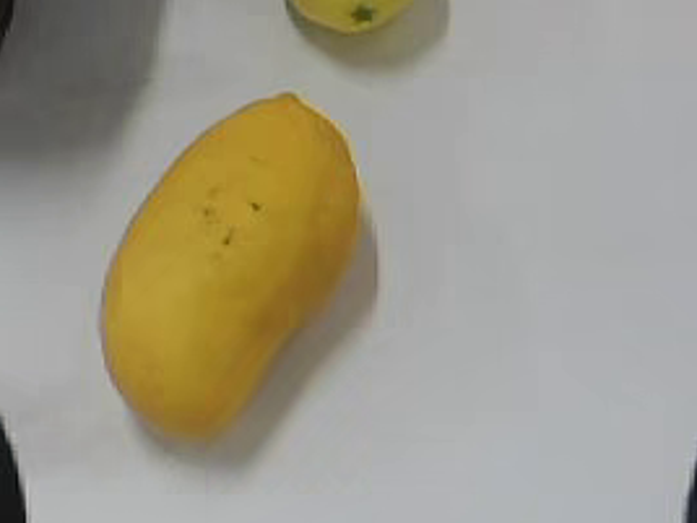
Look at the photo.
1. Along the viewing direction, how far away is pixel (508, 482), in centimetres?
Around 38.9 cm.
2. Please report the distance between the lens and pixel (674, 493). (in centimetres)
Around 39.0 cm.
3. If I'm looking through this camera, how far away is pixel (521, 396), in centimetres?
Around 40.7 cm.
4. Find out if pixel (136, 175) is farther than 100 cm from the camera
No.
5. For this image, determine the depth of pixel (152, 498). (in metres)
Around 0.380 m.
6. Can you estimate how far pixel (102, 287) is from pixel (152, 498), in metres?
Around 0.065 m.
